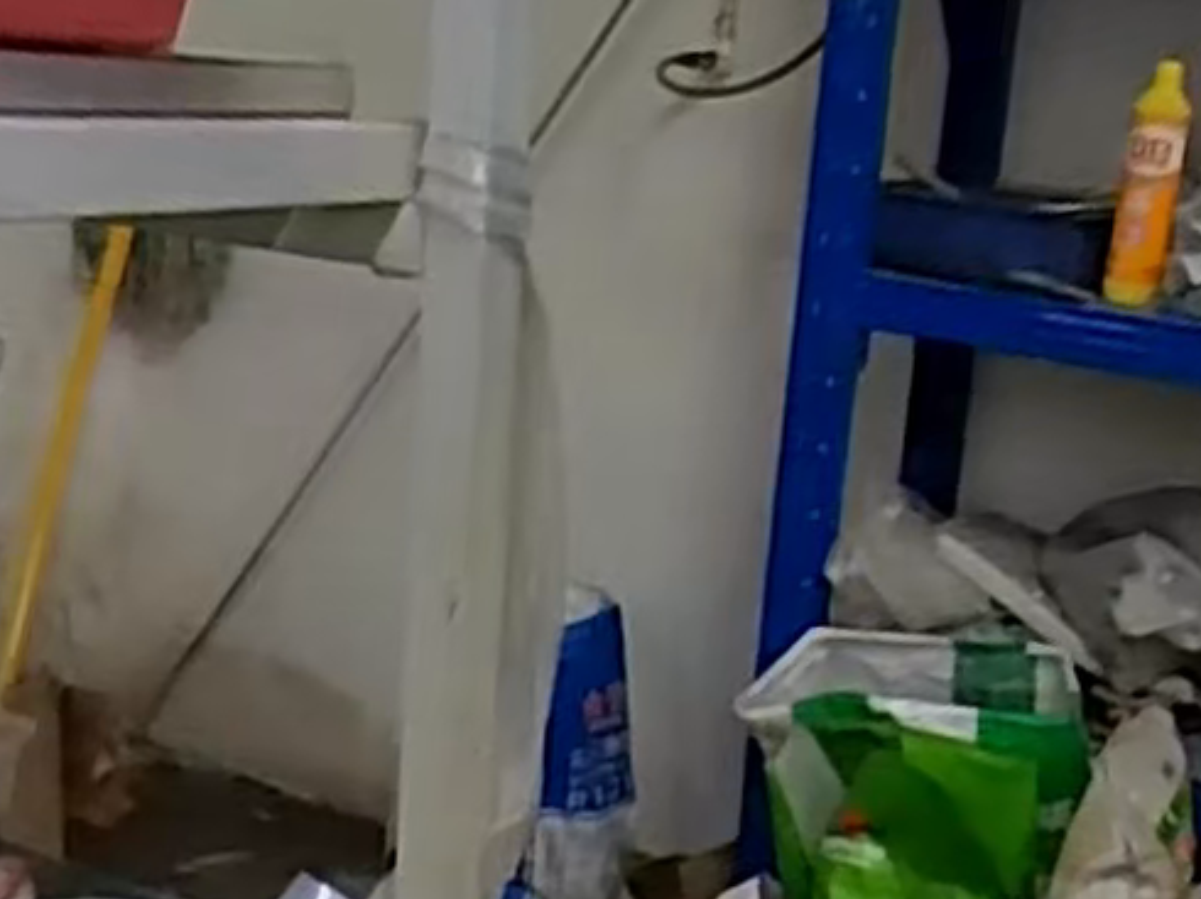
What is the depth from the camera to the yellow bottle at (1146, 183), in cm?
175.8
